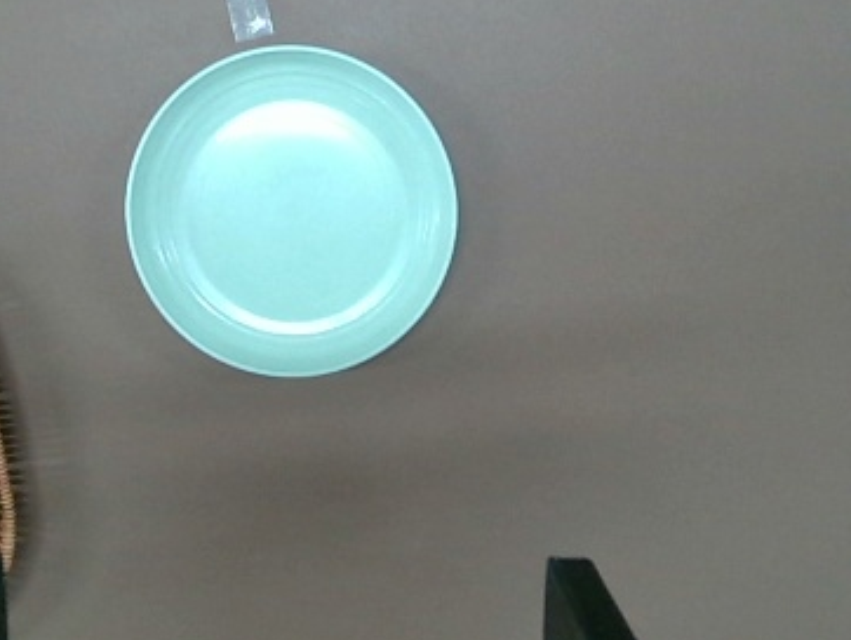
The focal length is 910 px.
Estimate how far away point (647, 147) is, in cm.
55.9
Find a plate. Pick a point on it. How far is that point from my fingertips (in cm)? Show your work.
Where the fingertips would meet: pixel (279, 576), depth ≈ 16.4 cm
Plate: pixel (290, 196), depth ≈ 56.1 cm
Ahead = object depth − fingertip depth = 56.1 − 16.4 = 39.7 cm
Right of the fingertips ≈ -1.8 cm
Down from the fingertips ≈ -8.4 cm
Distance = √(ahead² + right² + down²) = √(39.7² + (-1.8)² + (-8.4)²) = 40.6 cm
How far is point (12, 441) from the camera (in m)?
0.582
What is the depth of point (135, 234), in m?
0.546
